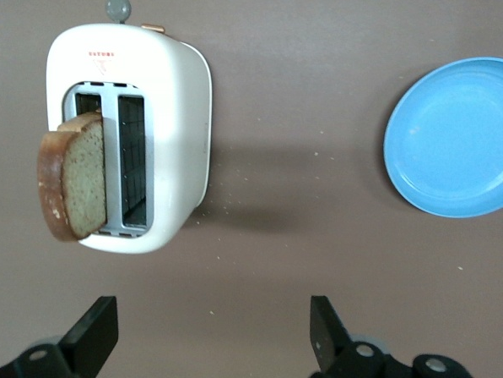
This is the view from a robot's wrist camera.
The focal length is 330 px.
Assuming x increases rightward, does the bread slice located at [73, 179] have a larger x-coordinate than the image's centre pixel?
No.
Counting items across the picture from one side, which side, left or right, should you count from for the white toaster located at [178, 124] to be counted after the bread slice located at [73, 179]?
Left.
